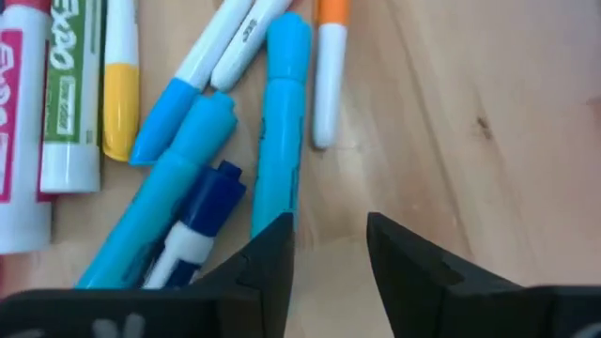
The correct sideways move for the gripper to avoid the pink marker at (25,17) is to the right.
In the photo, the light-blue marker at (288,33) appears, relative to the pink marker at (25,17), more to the right.
